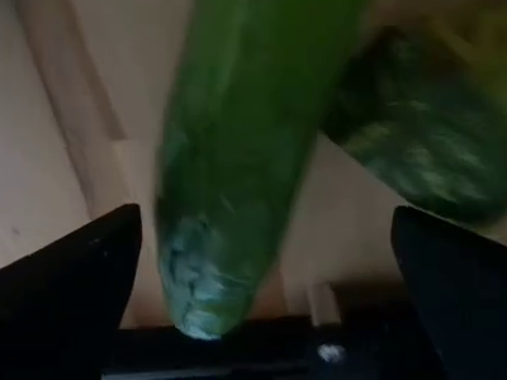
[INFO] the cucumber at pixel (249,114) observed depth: 8.1 cm
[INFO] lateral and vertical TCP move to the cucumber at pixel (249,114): 0.8 cm to the left and 3.5 cm up
